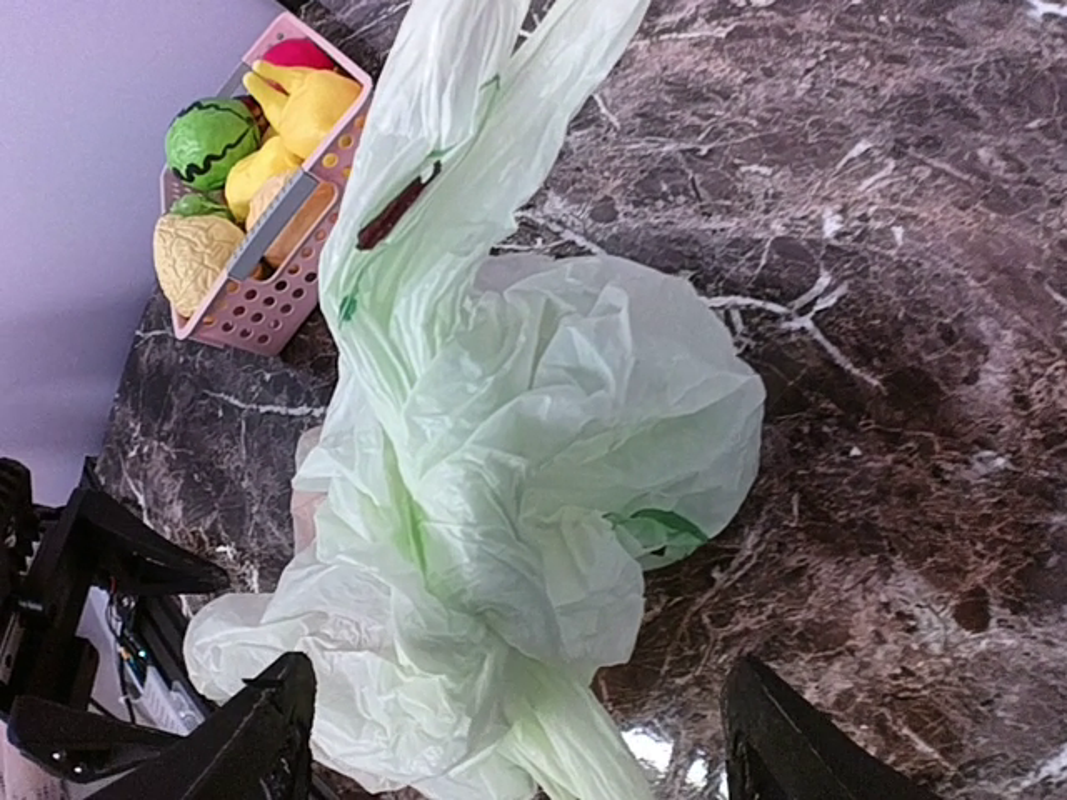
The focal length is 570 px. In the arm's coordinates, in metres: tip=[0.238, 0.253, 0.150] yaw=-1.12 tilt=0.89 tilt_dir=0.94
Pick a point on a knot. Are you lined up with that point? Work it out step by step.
Knot: pixel (484, 617)
Going straight down, the gripper lands at: (697, 623)
Gap right in the picture ~ -0.011 m
Gap up in the picture ~ 0.013 m
Picture right, in the arm's axes = (cos(yaw), sin(yaw)) = (cos(-1.12), sin(-1.12)) = (0.436, -0.900)
Picture up, in the arm's axes = (-sin(yaw), cos(yaw)) = (0.900, 0.436)
Move = gap right * picture right + gap up * picture up = -0.011 * (0.436, -0.900) + 0.013 * (0.900, 0.436) = (0.007, 0.016) m
Target = tip + move = (0.238, 0.253) + (0.007, 0.016) = (0.245, 0.269) m
Distance to move = sqrt(0.007**2 + 0.016**2) = 0.017 m
Lined up (within 0.02 m)? 0.017 < 0.02, so yes
